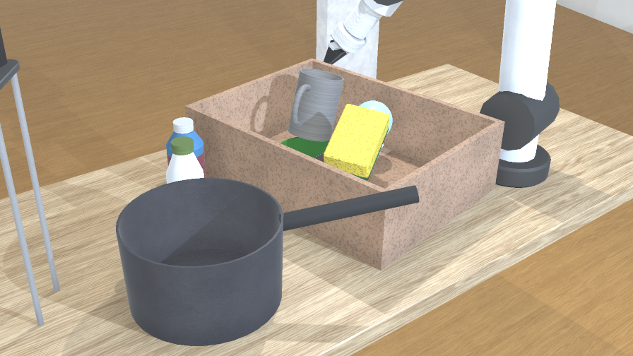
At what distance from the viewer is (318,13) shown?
2913mm

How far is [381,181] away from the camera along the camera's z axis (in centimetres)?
119.8

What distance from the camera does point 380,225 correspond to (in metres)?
0.96

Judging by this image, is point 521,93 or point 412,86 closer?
point 521,93

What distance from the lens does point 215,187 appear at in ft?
3.21

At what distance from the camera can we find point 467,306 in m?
1.99

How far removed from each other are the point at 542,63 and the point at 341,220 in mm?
404

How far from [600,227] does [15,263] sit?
187.9 centimetres

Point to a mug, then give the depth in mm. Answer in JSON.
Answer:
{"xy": [315, 104], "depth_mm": 1218}

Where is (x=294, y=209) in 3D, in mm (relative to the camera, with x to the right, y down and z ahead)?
(-31, 46, 1069)

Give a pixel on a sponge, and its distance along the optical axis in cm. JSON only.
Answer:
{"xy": [357, 140], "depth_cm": 112.2}

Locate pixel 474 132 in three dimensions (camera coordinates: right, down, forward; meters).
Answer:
(0.250, -0.072, 1.161)

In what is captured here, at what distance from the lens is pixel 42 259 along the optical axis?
1.00 m

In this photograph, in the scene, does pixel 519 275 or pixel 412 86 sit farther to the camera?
pixel 519 275

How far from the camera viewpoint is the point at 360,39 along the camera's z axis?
1341 mm

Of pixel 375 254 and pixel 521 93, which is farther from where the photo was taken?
pixel 521 93

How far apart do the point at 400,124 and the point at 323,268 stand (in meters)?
0.36

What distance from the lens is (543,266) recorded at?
2.15 metres

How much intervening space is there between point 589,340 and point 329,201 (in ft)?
3.82

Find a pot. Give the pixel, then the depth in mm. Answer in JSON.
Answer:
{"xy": [213, 237], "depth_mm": 1014}
